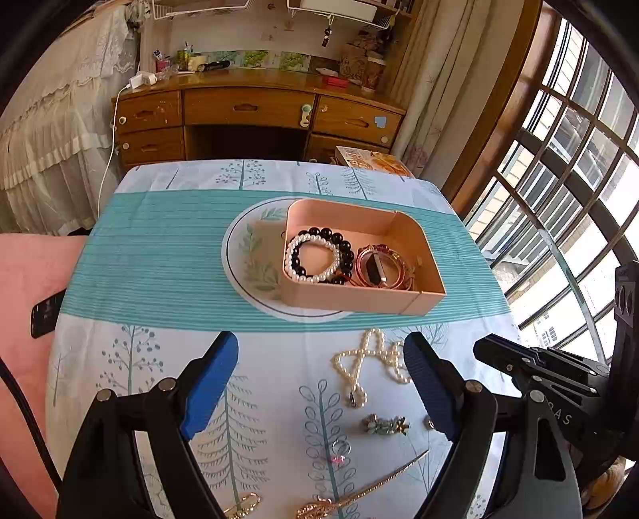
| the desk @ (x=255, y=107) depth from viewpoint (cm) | 71.7 |
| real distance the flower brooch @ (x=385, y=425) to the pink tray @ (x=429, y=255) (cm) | 20.0 |
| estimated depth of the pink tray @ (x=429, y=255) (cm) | 28.0 |
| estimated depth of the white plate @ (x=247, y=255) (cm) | 28.3 |
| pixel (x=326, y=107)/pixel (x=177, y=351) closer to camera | pixel (x=177, y=351) |
